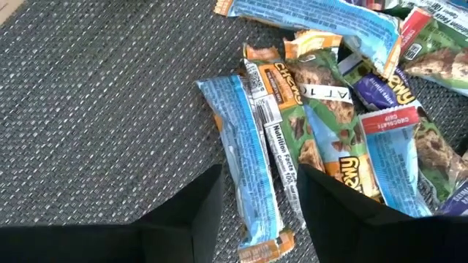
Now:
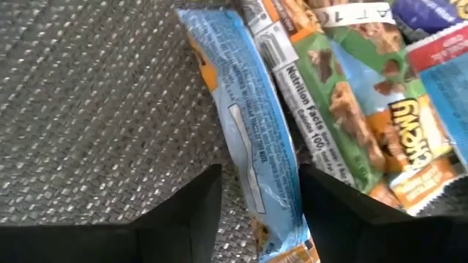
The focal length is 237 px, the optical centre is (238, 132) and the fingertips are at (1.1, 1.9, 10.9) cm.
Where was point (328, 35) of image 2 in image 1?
[305, 102]
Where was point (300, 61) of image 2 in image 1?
[283, 123]
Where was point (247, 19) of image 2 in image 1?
[251, 87]
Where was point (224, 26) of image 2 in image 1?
[227, 92]
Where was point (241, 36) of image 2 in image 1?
[239, 98]
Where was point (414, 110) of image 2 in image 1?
[355, 164]
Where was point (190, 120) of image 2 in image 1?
[200, 150]
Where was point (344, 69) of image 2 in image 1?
[313, 128]
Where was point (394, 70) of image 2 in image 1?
[345, 135]
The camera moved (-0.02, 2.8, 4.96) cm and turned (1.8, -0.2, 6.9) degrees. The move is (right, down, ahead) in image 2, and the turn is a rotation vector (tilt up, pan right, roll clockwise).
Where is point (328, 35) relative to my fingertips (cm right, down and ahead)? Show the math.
Same point in image 1: (305, 102)
Lens distortion: small
With the camera's turn undone = (305, 102) rotated by (-1.8, 0.2, -6.9) degrees = (302, 102)
Shift in y = 102 - 35 = 67 px
Pixels from centre = 102 - 132 = -30 px
Depth = (focal length * move down - pixels from centre * move ahead) / shift = (237 * 2.8 - (-30) * 4.96) / 67 = (663.6 - (-148.8)) / 67 = 812.4 / 67 = 12.1 cm
Right of the camera = (x - centre x) * depth / focal length = (328 - 238) * 12.1 / 237 = 4.6 cm
Down from the camera = (y - centre y) * depth / focal length = (35 - 132) * 12.1 / 237 = -5.0 cm
Offset = (right, down, depth) - fingertips = (4.6, -5.0, 12.1) - (1.1, 1.9, 10.9) = (3.5, -6.9, 1.2) cm
Would the fingertips close on that exact spot? no
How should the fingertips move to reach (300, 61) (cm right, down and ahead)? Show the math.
Same point in image 1: (283, 123)
Lens distortion: small
With the camera's turn undone = (283, 123) rotated by (-1.8, 0.2, -6.9) degrees = (283, 125)
Shift in y = 125 - 61 = 64 px
Pixels from centre = 125 - 132 = -7 px
Depth = (focal length * move down - pixels from centre * move ahead) / shift = (237 * 2.8 - (-7) * 4.96) / 64 = (663.6 - (-34.72)) / 64 = 698.32 / 64 = 10.9 cm
Right of the camera = (x - centre x) * depth / focal length = (300 - 238) * 10.9 / 237 = 2.9 cm
Down from the camera = (y - centre y) * depth / focal length = (61 - 132) * 10.9 / 237 = -3.3 cm
Offset = (right, down, depth) - fingertips = (2.9, -3.3, 10.9) - (1.1, 1.9, 10.9) = (1.8, -5.2, 0.0) cm
Would the fingertips close on that exact spot? no
